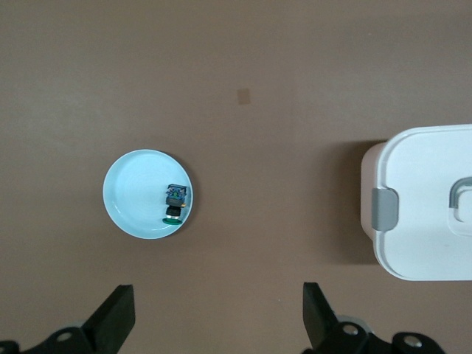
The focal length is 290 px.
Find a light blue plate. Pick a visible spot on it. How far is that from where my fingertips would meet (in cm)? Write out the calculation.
Where the fingertips would meet: pixel (220, 288), depth ~ 16.4 cm
Light blue plate: pixel (138, 178), depth ~ 58.8 cm
Forward = object depth - fingertip depth = 58.8 - 16.4 = 42.4 cm
Right of the fingertips ~ -19.6 cm
Down from the fingertips ~ -6.5 cm
Straight-line distance = sqrt(forward**2 + right**2 + down**2) = sqrt(42.4**2 + (-19.6)**2 + (-6.5)**2) = 47.2 cm
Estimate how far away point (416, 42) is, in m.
0.53
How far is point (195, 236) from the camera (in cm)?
60.2
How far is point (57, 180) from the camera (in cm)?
59.7
